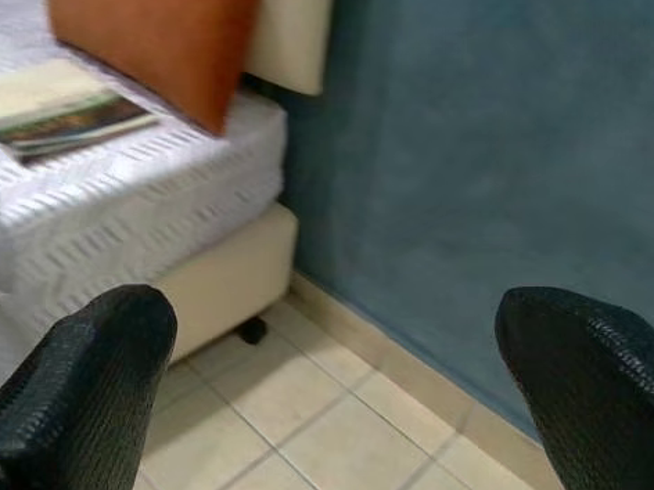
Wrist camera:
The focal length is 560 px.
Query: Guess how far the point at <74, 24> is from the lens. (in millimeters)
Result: 921 mm
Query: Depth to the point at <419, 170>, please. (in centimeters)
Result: 85.9 cm
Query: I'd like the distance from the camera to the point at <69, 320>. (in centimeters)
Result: 7.8 cm
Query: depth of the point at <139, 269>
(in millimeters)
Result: 768 mm
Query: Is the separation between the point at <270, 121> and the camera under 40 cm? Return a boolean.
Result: False
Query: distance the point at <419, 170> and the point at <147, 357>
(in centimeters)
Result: 79.8 cm
